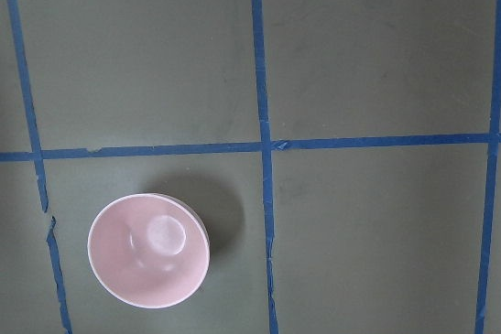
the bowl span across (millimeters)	116
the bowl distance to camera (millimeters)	464
